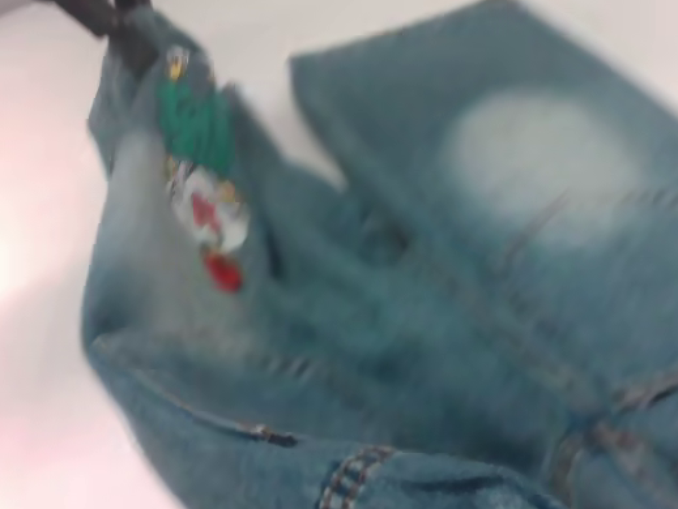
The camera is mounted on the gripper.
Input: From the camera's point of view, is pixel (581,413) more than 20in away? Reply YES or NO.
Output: NO
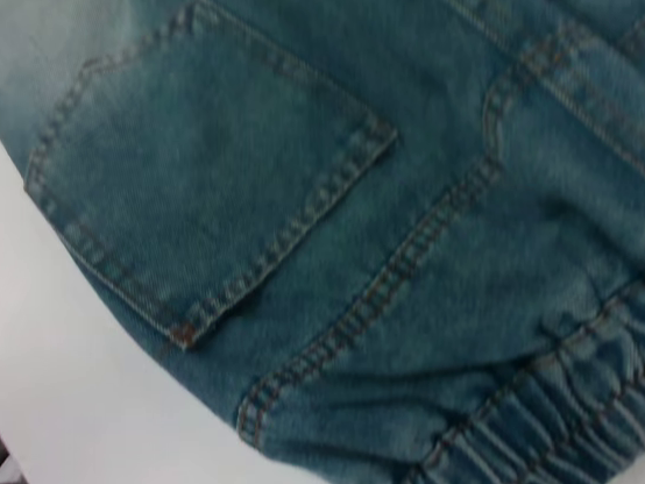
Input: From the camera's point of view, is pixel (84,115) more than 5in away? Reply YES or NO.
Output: YES
